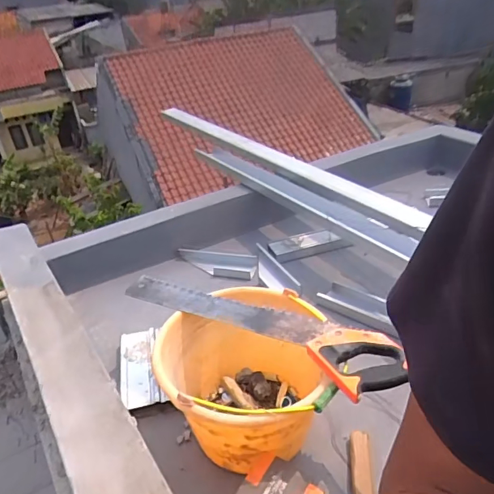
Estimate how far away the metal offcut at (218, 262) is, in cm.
129.1
